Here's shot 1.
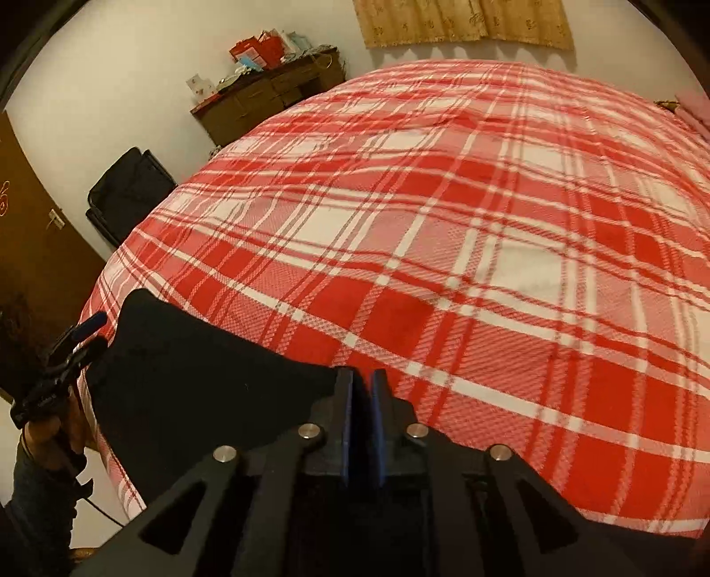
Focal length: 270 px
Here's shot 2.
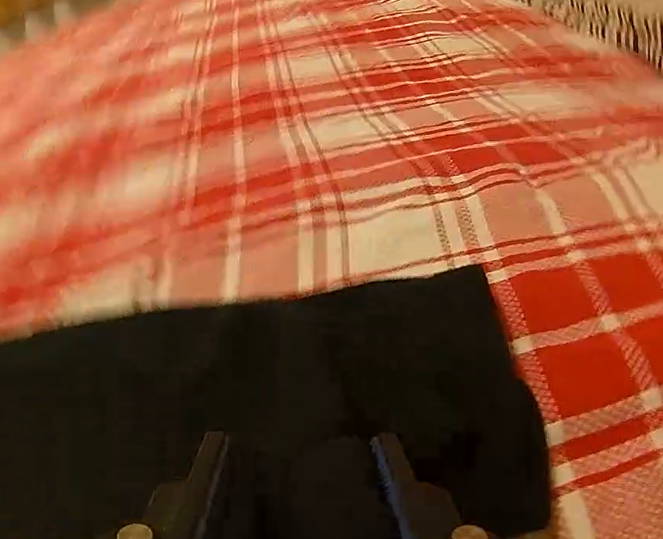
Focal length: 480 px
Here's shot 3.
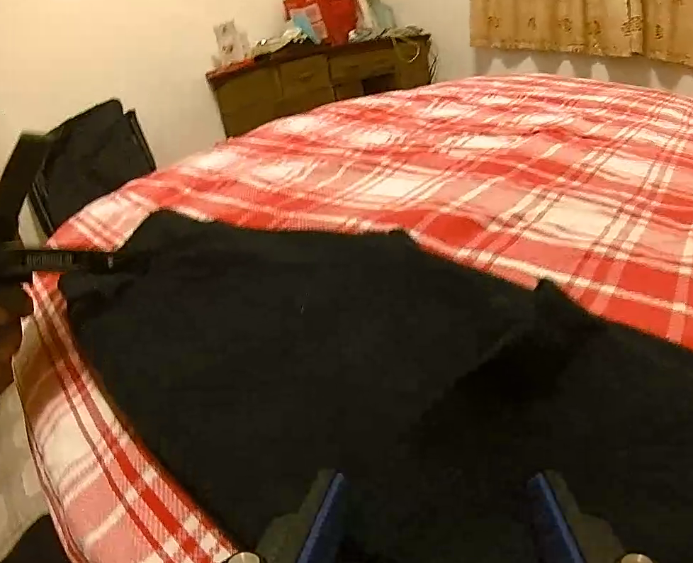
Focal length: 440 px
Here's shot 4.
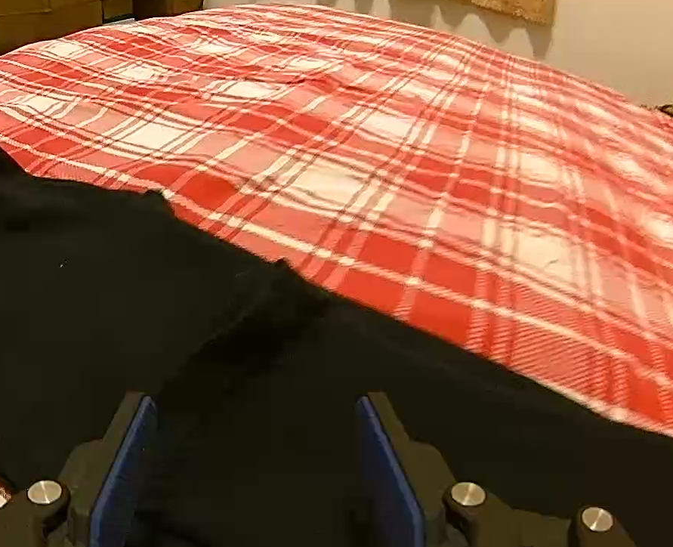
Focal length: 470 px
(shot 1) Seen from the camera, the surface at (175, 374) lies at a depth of 15 centimetres.
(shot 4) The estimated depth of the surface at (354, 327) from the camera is 20 centimetres.
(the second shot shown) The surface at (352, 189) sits 26 centimetres from the camera.
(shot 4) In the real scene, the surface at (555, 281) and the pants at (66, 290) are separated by 27 centimetres, point to point.
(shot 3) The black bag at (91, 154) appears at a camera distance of 162 centimetres.
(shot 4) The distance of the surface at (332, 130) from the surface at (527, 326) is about 25 centimetres.
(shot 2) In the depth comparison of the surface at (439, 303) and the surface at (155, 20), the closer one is the surface at (439, 303).
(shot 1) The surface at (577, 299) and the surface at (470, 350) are 7 centimetres apart.
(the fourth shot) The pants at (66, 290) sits 19 centimetres from the camera.
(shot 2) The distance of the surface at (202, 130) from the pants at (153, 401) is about 28 centimetres.
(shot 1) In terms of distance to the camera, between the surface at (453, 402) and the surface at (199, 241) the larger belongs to the surface at (199, 241).
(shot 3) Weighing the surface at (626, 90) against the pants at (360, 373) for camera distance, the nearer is the pants at (360, 373).
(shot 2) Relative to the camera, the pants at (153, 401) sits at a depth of 18 centimetres.
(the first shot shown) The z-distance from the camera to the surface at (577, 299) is 11 centimetres.
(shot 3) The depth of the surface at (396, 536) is 11 centimetres.
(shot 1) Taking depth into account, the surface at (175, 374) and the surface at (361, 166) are 25 centimetres apart.
